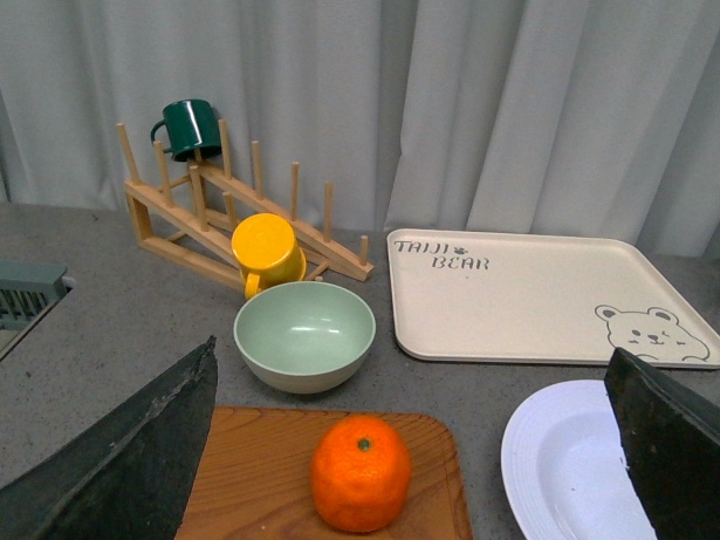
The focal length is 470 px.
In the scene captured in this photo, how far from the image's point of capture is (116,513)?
2.61 inches

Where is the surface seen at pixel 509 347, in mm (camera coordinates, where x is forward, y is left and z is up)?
(533, -172, -89)

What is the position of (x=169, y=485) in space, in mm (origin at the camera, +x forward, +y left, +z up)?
(80, 33, -37)

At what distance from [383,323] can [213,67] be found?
423 millimetres

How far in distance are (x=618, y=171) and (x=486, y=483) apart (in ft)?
1.654

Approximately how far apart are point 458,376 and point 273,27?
49.1cm

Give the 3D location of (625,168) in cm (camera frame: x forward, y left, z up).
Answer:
(66.7, -38.3, 14.7)

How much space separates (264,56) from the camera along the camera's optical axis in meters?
0.634

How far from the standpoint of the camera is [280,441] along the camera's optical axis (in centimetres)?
40.3

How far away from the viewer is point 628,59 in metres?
0.591

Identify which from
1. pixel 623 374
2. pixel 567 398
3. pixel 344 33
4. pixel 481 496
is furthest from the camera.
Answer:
pixel 344 33

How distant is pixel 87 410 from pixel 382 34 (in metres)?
0.548

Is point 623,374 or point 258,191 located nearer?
point 623,374

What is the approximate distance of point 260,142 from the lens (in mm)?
699

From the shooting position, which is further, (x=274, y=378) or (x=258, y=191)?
(x=258, y=191)

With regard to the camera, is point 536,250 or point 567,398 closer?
point 567,398

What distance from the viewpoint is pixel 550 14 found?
55.6 cm

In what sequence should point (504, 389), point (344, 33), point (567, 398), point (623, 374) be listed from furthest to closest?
point (344, 33) → point (504, 389) → point (567, 398) → point (623, 374)

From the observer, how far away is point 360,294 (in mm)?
608

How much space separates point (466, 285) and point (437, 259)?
7.1 cm

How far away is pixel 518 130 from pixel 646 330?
308 millimetres

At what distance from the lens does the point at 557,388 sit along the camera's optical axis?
0.443 metres

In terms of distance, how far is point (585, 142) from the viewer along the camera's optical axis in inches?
25.81
